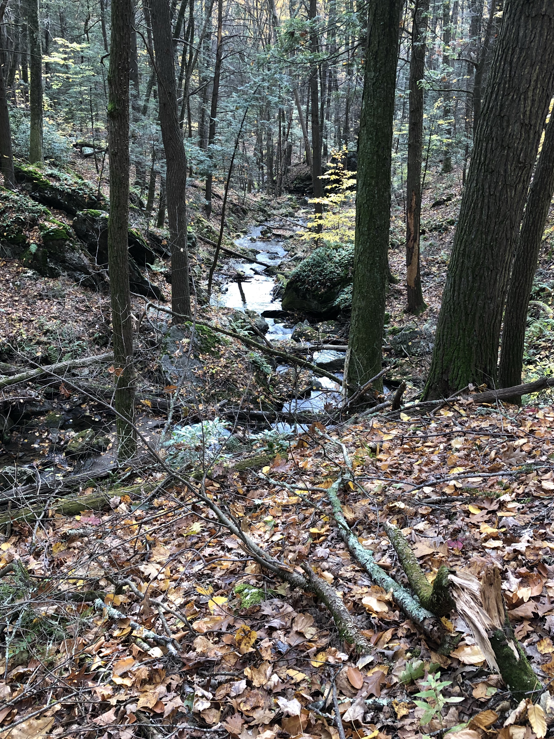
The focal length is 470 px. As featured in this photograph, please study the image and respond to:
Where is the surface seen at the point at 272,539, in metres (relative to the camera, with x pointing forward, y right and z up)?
(3.66, -0.03, -1.32)

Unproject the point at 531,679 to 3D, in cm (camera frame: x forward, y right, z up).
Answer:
(174, 94, -115)

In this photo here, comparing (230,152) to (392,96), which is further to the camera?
(230,152)

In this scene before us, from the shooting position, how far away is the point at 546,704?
1.67m

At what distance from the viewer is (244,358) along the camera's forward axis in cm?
975

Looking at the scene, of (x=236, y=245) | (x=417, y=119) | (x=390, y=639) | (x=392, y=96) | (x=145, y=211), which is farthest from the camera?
(x=236, y=245)

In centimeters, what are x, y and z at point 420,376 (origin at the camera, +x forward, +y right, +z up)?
(923, 284, -14)

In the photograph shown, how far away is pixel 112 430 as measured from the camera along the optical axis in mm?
8639

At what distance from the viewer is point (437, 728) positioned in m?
1.82

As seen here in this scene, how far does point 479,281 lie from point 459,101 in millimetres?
25575

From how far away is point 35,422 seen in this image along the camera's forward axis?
8432 millimetres

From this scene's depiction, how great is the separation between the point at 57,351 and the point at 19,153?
1031 centimetres

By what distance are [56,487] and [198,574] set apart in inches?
109

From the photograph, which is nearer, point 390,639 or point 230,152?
point 390,639

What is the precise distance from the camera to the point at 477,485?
11.4ft

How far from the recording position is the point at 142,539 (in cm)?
423

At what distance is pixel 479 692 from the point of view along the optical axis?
1.84 metres

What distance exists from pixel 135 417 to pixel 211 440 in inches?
57.4

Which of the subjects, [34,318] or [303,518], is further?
[34,318]

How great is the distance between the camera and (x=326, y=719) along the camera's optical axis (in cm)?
209

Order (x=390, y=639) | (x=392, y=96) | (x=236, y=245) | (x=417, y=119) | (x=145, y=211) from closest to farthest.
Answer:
(x=390, y=639) → (x=392, y=96) → (x=417, y=119) → (x=145, y=211) → (x=236, y=245)

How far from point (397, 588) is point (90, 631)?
215cm

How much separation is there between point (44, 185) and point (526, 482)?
13994 millimetres
